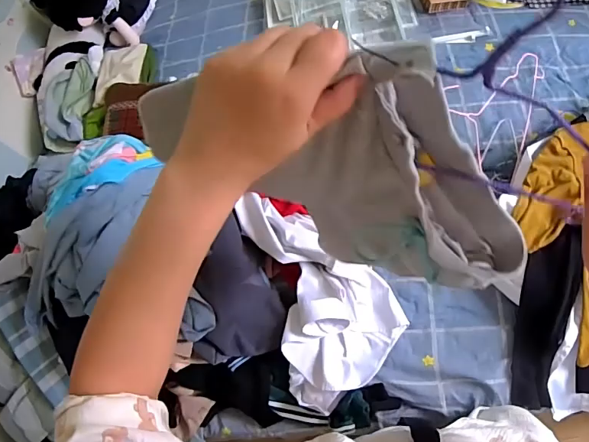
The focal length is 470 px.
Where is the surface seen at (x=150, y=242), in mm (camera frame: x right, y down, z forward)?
(-98, 12, 310)

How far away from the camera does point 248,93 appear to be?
0.27 meters

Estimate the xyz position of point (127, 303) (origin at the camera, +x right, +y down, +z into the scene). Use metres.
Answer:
(-0.123, 0.054, 0.323)

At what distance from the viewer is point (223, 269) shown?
995mm

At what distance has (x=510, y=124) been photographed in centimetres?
102.0

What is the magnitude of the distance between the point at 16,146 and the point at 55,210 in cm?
71.1

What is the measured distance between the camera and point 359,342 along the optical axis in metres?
0.95

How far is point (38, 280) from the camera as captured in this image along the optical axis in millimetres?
958

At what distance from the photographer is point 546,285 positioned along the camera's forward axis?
0.80m

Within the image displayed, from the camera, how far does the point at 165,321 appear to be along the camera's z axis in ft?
1.10

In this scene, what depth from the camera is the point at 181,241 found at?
30.9 centimetres

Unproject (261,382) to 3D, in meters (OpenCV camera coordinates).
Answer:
(-0.077, 0.336, 0.955)

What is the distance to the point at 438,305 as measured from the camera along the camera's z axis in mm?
936
